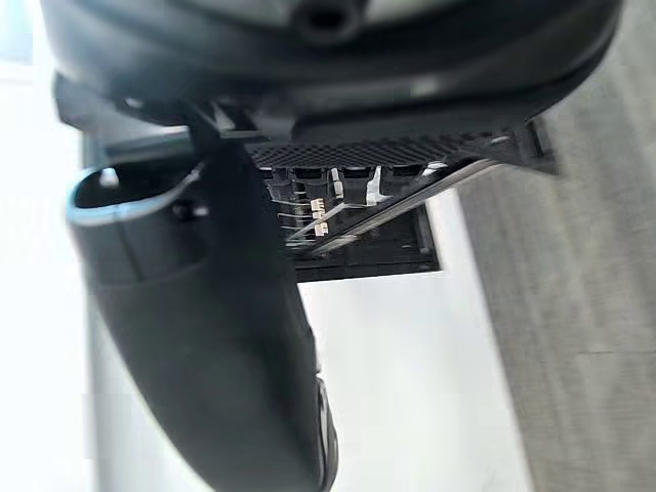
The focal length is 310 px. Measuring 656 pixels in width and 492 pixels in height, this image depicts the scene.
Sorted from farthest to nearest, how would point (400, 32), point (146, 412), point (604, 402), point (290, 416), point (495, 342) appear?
point (495, 342)
point (604, 402)
point (146, 412)
point (290, 416)
point (400, 32)

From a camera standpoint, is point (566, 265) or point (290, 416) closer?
point (290, 416)

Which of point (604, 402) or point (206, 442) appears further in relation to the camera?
point (604, 402)

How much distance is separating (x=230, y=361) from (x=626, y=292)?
68.7 centimetres

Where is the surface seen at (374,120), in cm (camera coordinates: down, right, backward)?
(-2.6, 0.8, -6.2)

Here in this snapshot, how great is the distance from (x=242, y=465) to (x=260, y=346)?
2.9cm

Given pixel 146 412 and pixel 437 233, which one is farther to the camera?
pixel 437 233

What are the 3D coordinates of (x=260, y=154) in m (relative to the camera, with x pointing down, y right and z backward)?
(-0.023, -0.018, -0.075)

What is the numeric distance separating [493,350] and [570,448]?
210mm

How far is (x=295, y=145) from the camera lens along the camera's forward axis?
2.79 inches

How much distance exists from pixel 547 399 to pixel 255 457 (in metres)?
0.744

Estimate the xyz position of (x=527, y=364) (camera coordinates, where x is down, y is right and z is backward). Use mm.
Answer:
(236, 401, -643)

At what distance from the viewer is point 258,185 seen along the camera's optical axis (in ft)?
0.211

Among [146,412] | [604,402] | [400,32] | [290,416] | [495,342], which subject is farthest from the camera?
[495,342]

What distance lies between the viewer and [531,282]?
637 mm

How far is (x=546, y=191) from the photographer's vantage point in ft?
2.009

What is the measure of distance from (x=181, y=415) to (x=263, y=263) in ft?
0.110

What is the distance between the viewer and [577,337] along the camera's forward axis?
573mm

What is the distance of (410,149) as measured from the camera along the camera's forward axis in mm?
82

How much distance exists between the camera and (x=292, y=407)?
0.224ft

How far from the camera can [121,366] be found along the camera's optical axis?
307 mm

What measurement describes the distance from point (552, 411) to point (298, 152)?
76.3 cm

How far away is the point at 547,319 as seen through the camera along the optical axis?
2.008 ft
